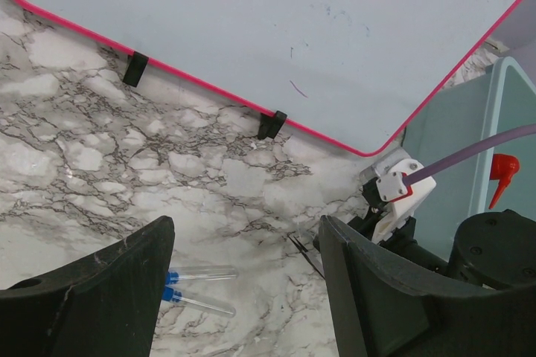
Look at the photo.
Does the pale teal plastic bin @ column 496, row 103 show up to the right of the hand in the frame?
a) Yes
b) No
a)
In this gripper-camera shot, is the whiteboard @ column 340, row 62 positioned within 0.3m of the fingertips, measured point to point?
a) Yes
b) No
a)
